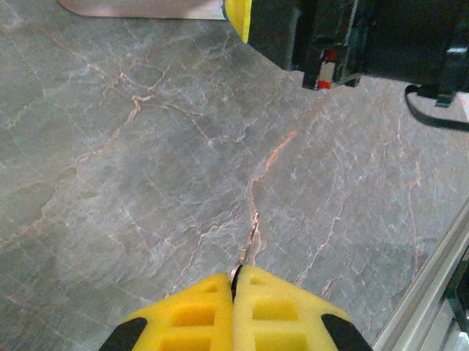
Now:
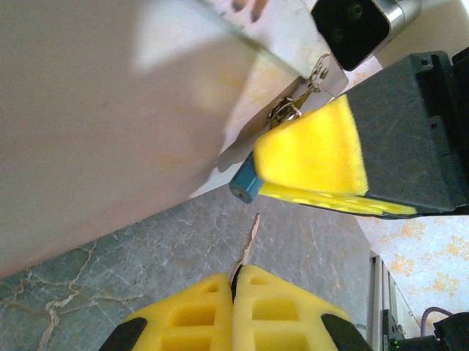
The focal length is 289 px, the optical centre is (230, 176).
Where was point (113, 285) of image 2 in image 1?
[180, 100]
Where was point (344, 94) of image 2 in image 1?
moved
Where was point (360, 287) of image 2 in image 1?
[452, 195]
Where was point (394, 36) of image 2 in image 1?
out of view
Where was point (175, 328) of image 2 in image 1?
on the gripper
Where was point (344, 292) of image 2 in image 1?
[425, 191]
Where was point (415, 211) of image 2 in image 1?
out of view
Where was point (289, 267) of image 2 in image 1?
[357, 145]
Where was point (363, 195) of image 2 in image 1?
out of view
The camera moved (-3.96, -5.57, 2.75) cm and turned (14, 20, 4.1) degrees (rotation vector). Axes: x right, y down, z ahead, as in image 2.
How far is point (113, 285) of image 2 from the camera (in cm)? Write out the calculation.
In image 1: (180, 100)
Lens distortion: small
With the camera's turn undone = (180, 100) rotated by (-14, -20, -4.1) degrees = (64, 176)
Parallax in y = 176 - 285 = -109 px
Pixels from centre = 176 - 176 = 0 px
Depth = (focal length * move down - pixels from centre * move ahead) / parallax = (289 * (-5.57) - 0 * 2.75) / (-109) = (-1609.73 - 0) / (-109) = -1609.73 / (-109) = 14.8 cm
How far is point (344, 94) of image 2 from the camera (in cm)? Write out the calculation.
In image 1: it moved, so can't triangulate
Depth: about 10.1 cm
